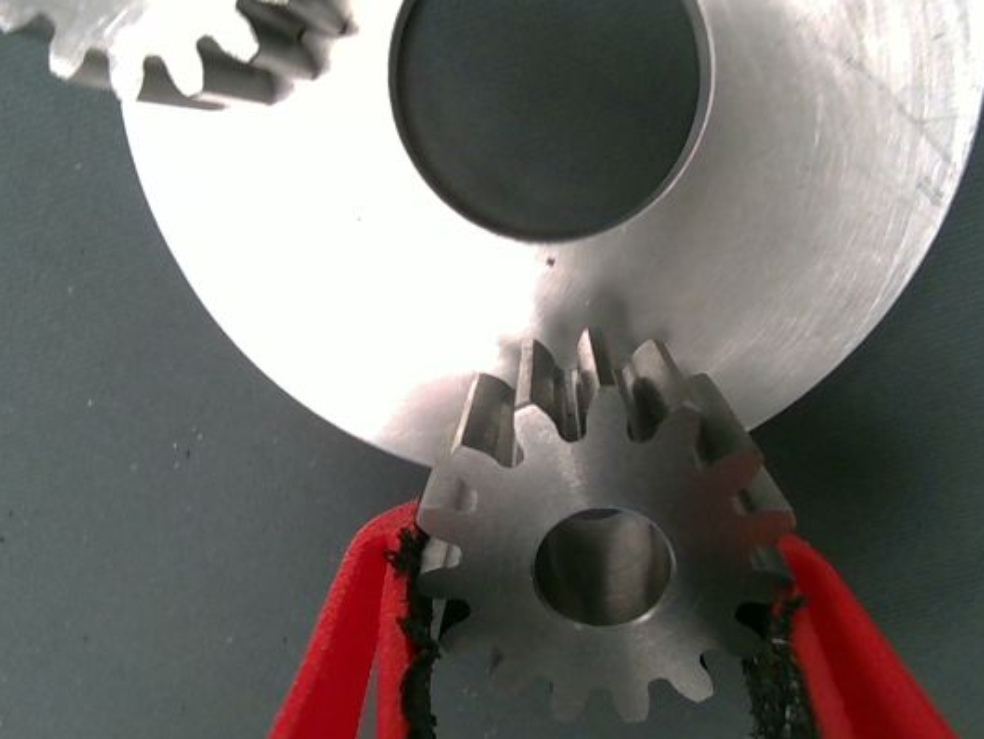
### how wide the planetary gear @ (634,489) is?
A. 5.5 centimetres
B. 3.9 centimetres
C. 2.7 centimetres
B

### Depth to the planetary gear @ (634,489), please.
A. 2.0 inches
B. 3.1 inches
B

